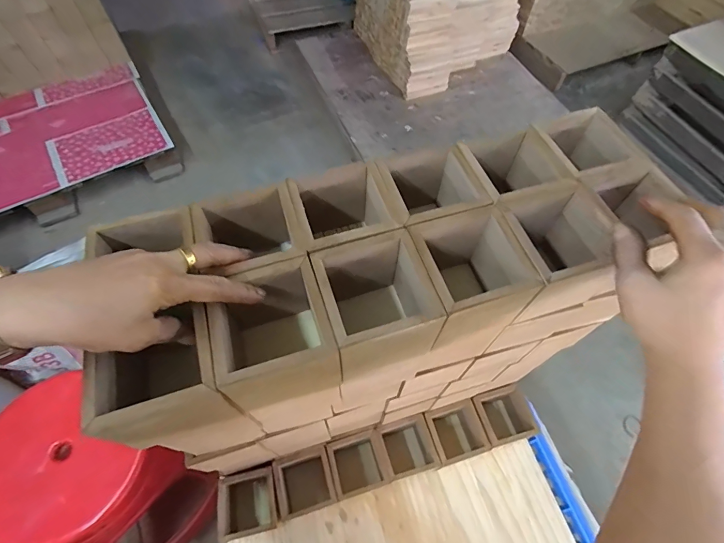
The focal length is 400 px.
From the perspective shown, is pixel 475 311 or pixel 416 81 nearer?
pixel 475 311

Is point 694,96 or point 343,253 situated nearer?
point 343,253

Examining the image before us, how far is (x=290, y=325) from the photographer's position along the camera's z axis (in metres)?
0.400

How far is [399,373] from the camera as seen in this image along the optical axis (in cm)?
42.5

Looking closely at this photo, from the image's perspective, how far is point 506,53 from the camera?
6.395 ft

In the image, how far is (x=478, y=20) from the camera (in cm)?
168.0

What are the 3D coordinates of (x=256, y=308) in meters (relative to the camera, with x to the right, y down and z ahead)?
(-0.102, 0.036, 0.384)

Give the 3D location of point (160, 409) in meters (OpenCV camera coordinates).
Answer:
(-0.139, 0.095, 0.273)

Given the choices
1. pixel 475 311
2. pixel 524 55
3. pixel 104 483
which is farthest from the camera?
pixel 524 55

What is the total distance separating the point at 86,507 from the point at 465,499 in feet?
2.140

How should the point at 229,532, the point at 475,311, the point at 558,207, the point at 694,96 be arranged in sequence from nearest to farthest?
the point at 475,311 < the point at 558,207 < the point at 229,532 < the point at 694,96

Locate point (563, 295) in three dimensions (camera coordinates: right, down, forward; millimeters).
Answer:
(188, 22, 371)

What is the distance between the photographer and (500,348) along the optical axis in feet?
1.553

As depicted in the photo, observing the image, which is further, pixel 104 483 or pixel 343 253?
pixel 104 483

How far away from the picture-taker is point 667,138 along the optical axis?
171.0 centimetres

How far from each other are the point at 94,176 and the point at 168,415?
155.2 cm

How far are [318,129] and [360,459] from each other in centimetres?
164.3

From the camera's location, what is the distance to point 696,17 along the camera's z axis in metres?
2.034

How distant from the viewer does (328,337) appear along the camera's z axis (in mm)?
298

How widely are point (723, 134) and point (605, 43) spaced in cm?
81.1

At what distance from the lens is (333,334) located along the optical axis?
29.8 centimetres

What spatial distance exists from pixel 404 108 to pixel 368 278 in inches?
61.00

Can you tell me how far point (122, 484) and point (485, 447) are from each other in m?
0.619
